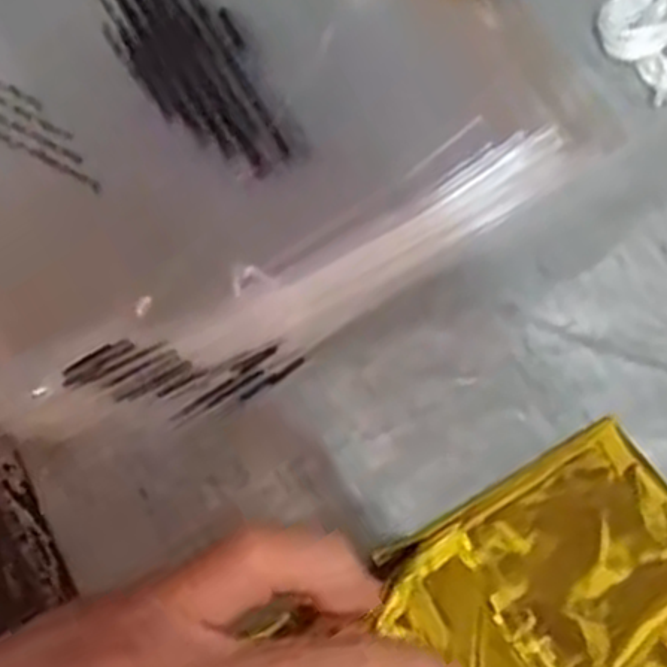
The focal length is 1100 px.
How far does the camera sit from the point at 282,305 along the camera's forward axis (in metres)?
0.383

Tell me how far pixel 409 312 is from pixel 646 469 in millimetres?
94

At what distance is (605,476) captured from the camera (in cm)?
36.5

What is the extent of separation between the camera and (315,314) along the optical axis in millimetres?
385

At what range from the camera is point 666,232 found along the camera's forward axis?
0.407 metres

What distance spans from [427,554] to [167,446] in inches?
3.66

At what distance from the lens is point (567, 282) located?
396 mm

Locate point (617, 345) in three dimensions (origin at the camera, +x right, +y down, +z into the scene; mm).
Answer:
(96, 5, 388)

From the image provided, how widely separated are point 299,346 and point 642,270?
0.122 metres

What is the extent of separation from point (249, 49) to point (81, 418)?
154 mm

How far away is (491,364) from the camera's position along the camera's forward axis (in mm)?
383

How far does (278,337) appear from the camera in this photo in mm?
382

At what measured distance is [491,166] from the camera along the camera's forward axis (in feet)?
1.283

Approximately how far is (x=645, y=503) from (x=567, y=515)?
0.087 feet

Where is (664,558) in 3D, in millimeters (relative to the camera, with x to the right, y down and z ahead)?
(105, 72, 354)

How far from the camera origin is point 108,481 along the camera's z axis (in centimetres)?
35.7

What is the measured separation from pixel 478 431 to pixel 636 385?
2.18 inches

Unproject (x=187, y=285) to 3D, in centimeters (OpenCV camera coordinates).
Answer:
(-5.0, -1.6, 38.0)
